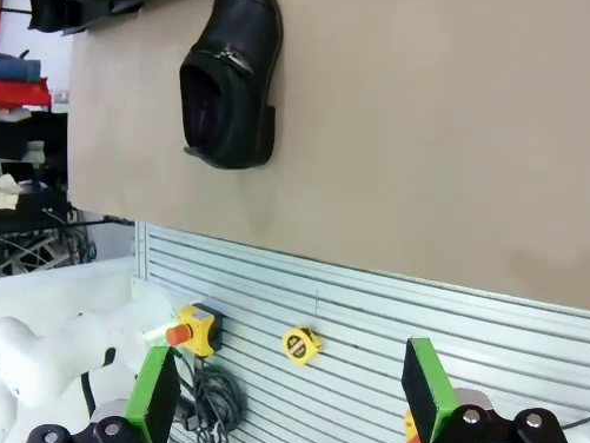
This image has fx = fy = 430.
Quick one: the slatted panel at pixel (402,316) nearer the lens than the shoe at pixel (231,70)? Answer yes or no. No
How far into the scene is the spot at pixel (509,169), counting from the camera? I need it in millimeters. Around 348 mm
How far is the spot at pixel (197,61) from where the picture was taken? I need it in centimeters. Around 44.4 cm
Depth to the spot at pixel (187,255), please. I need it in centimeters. Around 85.3 cm
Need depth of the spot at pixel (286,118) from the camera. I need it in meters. Around 0.492 m
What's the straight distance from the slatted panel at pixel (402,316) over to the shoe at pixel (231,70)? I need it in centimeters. Around 39.1 cm
